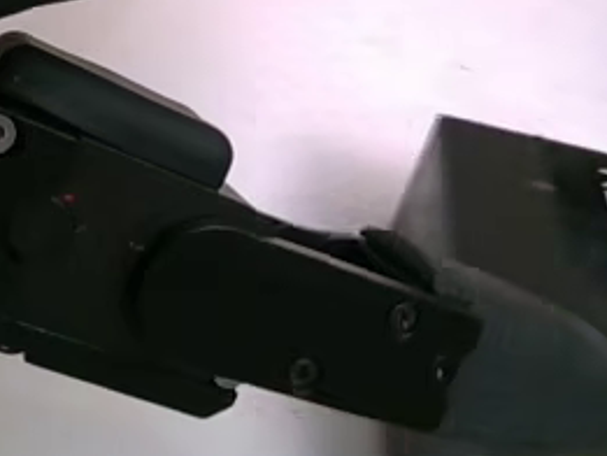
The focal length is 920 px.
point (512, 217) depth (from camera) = 7.5 in
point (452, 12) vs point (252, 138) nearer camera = Point (252, 138)
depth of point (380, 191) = 9.8 in
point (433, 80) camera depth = 11.3 in
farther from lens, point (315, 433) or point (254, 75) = Point (254, 75)
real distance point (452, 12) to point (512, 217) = 5.7 in
